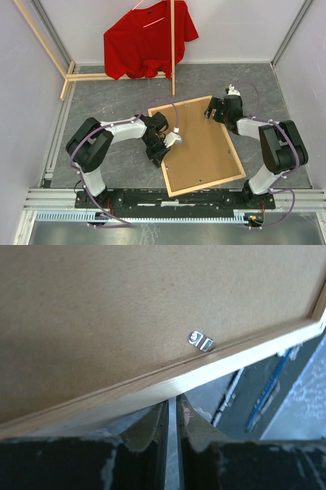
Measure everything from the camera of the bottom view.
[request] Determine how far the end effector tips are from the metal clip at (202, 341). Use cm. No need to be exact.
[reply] 4 centimeters
